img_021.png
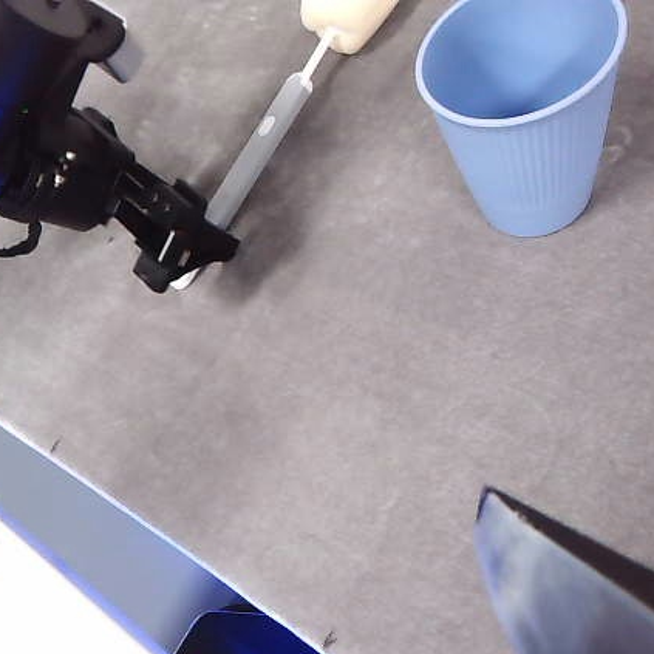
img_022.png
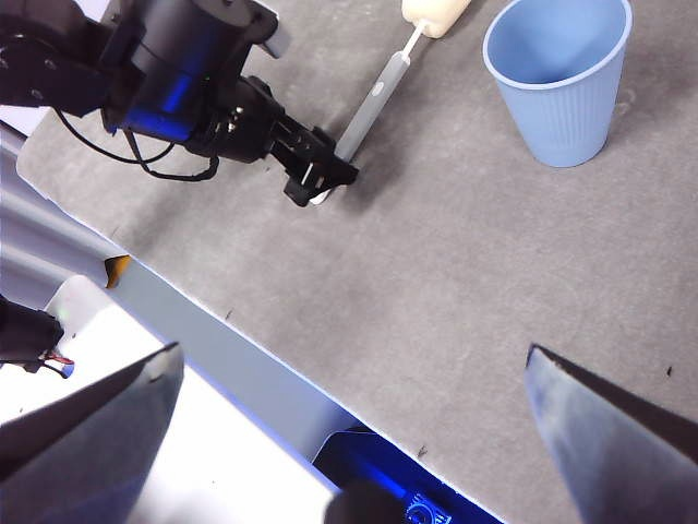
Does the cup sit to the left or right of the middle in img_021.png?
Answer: right
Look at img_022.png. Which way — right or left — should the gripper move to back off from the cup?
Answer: left
